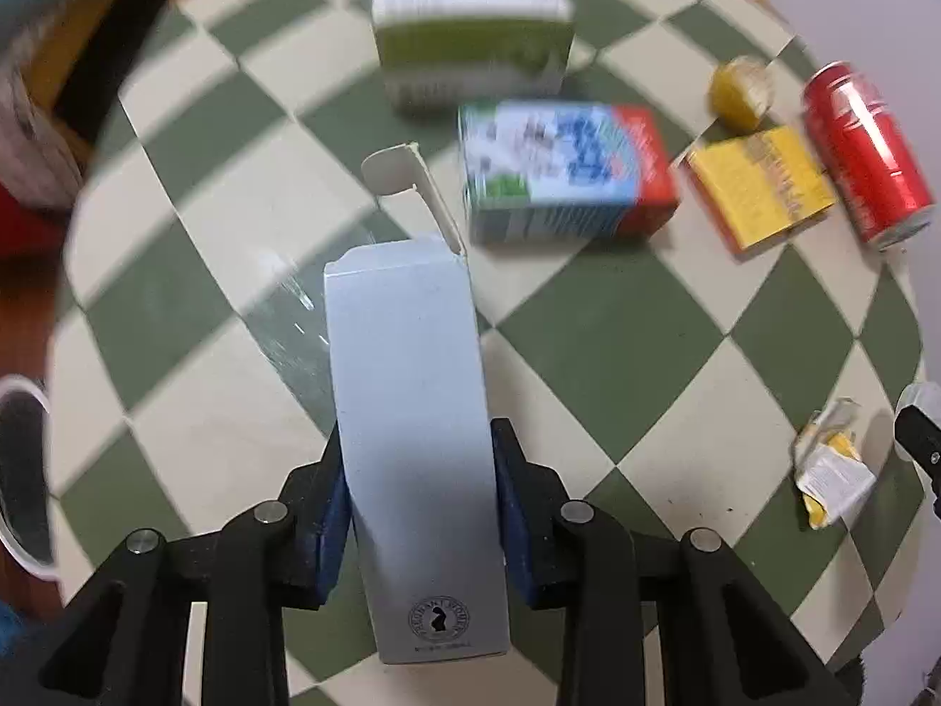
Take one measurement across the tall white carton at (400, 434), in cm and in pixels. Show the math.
Real size ≈ 3.3 cm
Opposite edges: (341, 442), (488, 424)
Apparent size = √((488 − 341)² + (442 − 424)²) = 148 px
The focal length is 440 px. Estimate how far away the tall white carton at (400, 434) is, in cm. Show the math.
Depth = focal length × real size / apparent size = 440 × 3.3 / 148 = 9.8 cm
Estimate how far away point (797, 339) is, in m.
0.160
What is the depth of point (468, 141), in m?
0.158
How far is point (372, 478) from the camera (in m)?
0.093
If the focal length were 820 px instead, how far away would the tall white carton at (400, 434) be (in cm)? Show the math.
Depth = focal length × real size / apparent size = 820 × 3.3 / 148 = 18.3 cm
